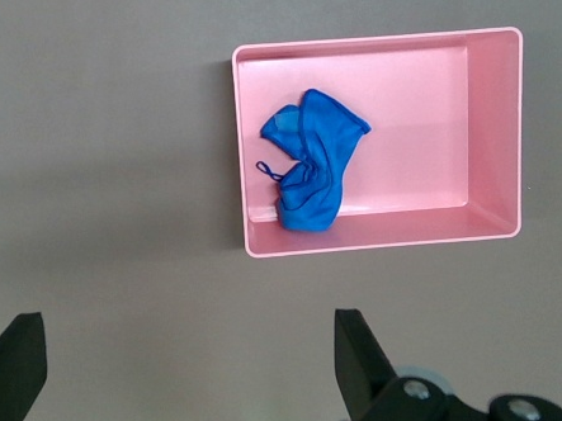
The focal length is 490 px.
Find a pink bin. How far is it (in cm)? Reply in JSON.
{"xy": [431, 176], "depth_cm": 65.4}
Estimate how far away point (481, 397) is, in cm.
70.1
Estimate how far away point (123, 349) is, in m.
0.686
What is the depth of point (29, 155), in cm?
64.5
